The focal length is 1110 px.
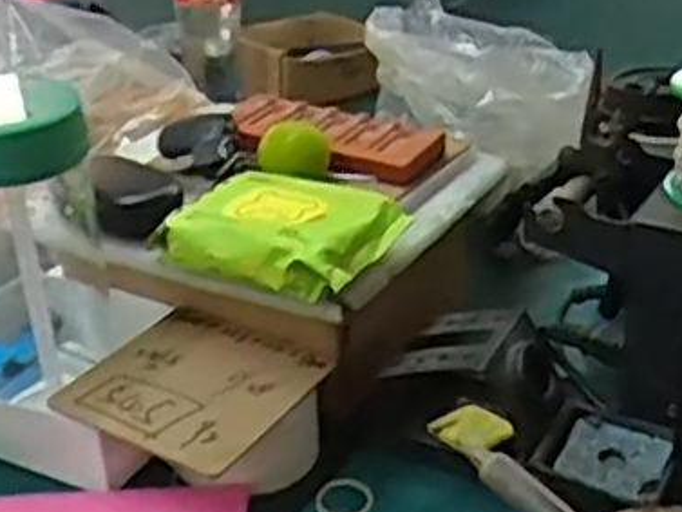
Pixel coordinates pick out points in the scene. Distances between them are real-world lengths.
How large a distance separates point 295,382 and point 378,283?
75 mm

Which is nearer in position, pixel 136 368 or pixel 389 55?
pixel 136 368

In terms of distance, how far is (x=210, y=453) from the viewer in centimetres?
56.0

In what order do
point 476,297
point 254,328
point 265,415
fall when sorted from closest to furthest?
1. point 265,415
2. point 254,328
3. point 476,297

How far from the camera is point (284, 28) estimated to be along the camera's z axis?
4.733 feet

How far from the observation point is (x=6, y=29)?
3.234 ft

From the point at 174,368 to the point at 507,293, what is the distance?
0.964ft

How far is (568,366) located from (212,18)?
0.60 metres

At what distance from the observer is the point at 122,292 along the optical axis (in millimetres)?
692

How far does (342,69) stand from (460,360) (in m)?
0.69

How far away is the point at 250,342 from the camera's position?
659mm

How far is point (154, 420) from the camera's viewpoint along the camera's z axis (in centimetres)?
59.5

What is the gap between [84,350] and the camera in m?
0.73

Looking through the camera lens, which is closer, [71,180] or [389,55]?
[71,180]

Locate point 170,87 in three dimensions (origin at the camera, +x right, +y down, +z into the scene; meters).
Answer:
(-0.142, -0.141, 0.940)

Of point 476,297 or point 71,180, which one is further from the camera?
point 476,297

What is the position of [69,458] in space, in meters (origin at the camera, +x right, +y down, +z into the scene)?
(-0.149, 0.111, 0.626)

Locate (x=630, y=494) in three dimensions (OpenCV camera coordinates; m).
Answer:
(0.154, 0.127, 0.581)

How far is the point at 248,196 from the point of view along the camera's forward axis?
667 mm

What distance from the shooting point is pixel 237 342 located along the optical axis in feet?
2.17

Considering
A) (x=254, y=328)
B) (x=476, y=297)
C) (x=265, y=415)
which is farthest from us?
(x=476, y=297)

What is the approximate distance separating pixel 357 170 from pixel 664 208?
21.0cm

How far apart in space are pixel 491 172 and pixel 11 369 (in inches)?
13.39
